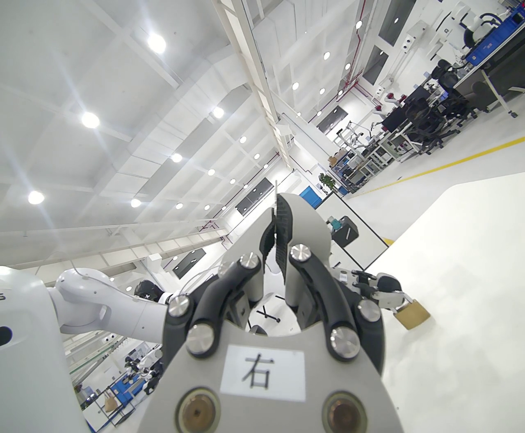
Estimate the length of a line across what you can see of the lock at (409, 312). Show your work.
Actual span ~ 4.4 cm
Opposite edges: (399, 322), (419, 303)
Span in pixels = sqrt((419 - 399)**2 + (322 - 303)**2) = 28 px
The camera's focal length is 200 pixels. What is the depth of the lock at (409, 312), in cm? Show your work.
Distance from the camera = focal length * actual span / span in pixels = 200 * 4.4 / 28 = 31.4 cm
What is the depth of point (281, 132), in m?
5.17
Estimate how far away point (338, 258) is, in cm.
223.1
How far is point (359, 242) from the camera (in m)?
2.22
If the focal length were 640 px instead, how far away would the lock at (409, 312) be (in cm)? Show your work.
Distance from the camera = focal length * actual span / span in pixels = 640 * 4.4 / 28 = 100.6 cm
